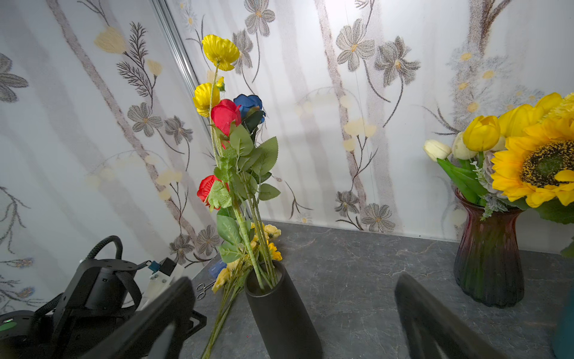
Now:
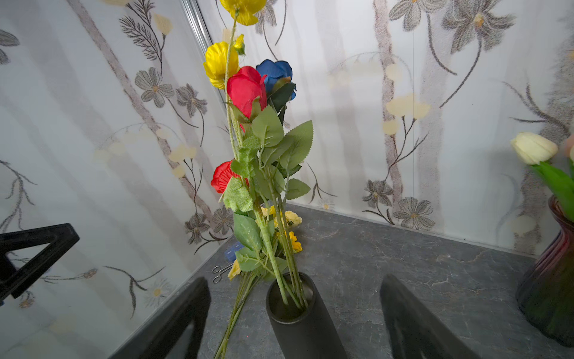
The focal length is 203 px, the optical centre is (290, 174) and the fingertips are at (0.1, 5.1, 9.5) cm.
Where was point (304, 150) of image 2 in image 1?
[272, 160]
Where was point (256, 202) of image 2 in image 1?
[235, 204]
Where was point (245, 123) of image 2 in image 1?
[225, 140]
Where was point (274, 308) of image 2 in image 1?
[252, 291]
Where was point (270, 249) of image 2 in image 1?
[247, 240]
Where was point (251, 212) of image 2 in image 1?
[231, 208]
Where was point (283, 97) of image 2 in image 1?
[255, 121]
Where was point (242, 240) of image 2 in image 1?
[224, 236]
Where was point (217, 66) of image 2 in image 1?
[203, 100]
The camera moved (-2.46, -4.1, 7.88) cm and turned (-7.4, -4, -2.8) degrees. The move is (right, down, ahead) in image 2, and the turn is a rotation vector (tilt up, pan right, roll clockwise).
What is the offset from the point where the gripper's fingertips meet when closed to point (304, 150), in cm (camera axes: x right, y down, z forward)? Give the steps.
Match in image 1: (272, 160)
Lens distortion: small
Corrected for the turn = (272, 160) rotated by (7.4, 4, 2.8) degrees = (287, 133)
Shift in x = 287 - 304 = -17 px
Pixels from centre = 287 - 290 = -3 px
Depth = (focal length · move right - pixels from centre · move ahead) / shift = (203 · (-2.46) - (-3) · 7.88) / (-17) = (-499.38 - (-23.64)) / (-17) = -475.74 / (-17) = 28.0 cm
Right of the camera ≈ 1.8 cm
Down from the camera ≈ -3.1 cm
From the fingertips = (right, down, depth) - fingertips = (1.8, -3.1, 28.0) - (0.1, 5.1, 9.5) = (1.7, -8.2, 18.5) cm
If I closed now, would that point be between the fingertips? no
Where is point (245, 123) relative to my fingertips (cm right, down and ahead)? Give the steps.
Match in image 1: (225, 140)
Lens distortion: small, but non-square pixels can throw off triangulation
Depth ≈ 25.2 cm
Right of the camera ≈ -5.7 cm
Down from the camera ≈ -6.0 cm
From the fingertips = (right, down, depth) - fingertips = (-5.7, -6.0, 25.2) - (0.1, 5.1, 9.5) = (-5.8, -11.1, 15.7) cm
If I closed now, would that point be between the fingertips? no
